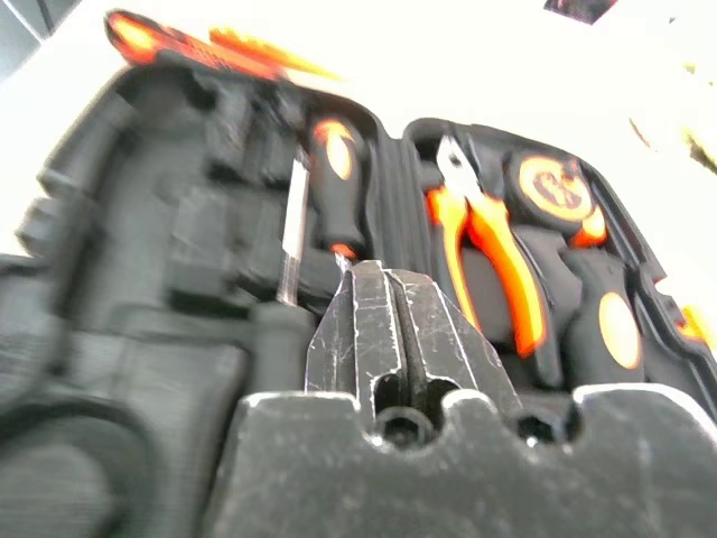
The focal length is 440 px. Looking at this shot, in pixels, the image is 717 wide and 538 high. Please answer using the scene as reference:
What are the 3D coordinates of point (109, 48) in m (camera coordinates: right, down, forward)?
(-0.153, -0.137, 0.275)

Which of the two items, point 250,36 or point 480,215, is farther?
point 250,36

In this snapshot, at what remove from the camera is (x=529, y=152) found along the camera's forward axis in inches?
10.79

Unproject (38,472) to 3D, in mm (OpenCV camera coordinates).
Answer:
(-87, 57, 120)

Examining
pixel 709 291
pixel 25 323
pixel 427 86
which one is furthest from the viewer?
pixel 427 86

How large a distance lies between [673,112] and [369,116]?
1.043 ft

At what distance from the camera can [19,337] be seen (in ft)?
0.44

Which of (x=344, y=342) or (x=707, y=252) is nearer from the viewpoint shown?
(x=344, y=342)

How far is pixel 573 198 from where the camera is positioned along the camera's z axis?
0.26m

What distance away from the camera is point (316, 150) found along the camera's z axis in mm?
228

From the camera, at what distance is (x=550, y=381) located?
0.18m

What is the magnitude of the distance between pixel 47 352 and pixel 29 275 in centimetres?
2.8

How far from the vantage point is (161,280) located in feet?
0.58

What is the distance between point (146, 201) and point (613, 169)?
36.2 cm

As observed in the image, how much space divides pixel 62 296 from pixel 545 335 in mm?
188

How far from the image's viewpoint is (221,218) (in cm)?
18.5

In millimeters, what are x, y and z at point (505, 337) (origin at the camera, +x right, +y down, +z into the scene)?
(68, 31, 193)

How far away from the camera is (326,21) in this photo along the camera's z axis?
38.1 centimetres

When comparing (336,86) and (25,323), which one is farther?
(336,86)

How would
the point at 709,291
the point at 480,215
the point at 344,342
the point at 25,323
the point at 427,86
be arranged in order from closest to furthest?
1. the point at 344,342
2. the point at 25,323
3. the point at 480,215
4. the point at 709,291
5. the point at 427,86

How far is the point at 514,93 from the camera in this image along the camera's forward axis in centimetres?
40.1

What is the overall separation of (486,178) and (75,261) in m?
0.21

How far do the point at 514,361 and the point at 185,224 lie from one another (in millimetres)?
149
